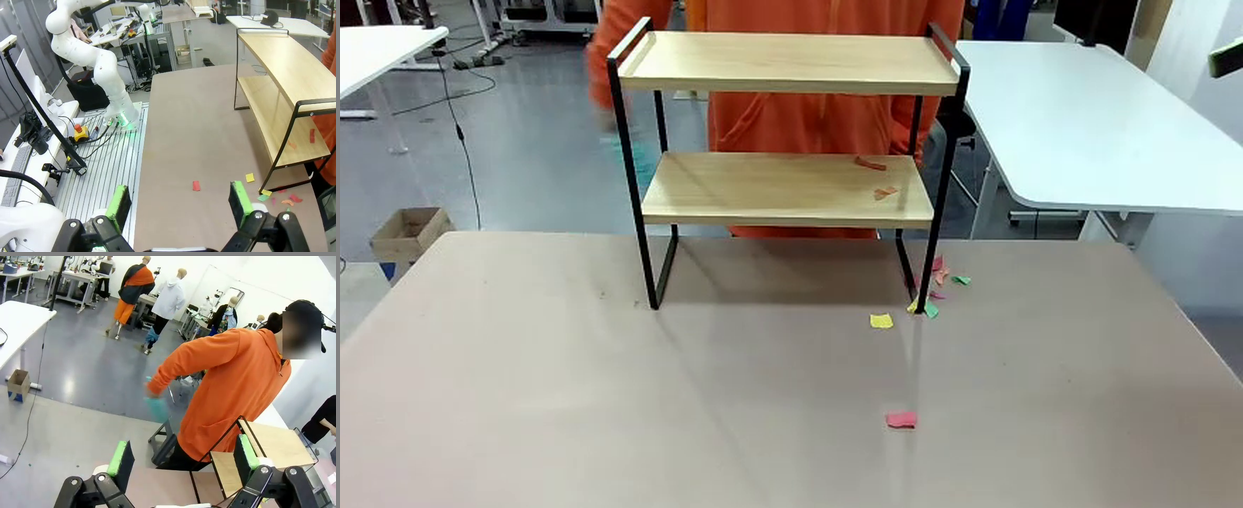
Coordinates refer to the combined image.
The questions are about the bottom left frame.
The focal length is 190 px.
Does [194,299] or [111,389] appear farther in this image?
[194,299]

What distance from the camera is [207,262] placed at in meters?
4.932

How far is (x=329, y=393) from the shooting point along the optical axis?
2259 millimetres

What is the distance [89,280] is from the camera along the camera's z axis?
340.1 centimetres

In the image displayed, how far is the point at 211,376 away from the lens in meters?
0.761

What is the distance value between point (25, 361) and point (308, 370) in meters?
3.536

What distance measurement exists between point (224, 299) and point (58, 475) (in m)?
6.344

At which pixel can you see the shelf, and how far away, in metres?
[264,442], 0.561 metres

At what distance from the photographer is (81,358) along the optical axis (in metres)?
2.524

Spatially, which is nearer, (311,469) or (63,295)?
(311,469)

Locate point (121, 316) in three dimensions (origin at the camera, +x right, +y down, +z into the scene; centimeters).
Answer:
(-96.5, -144.6, 338.4)

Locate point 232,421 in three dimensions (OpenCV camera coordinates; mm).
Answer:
(248, 127, 751)

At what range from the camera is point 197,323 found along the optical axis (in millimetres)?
4537

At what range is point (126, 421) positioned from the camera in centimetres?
200.9

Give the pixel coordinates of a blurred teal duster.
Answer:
(156,408)

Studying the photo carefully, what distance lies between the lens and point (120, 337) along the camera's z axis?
361.0 centimetres

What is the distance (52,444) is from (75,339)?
6.929 ft

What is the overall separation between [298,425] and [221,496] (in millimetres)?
2582

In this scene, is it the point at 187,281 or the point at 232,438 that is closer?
the point at 232,438
